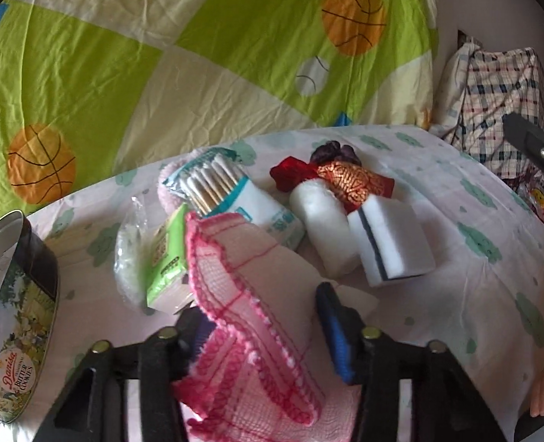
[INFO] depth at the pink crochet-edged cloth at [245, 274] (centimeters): 9.4
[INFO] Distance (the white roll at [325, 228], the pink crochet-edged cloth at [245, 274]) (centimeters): 8.7
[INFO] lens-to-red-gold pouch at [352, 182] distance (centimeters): 20.0
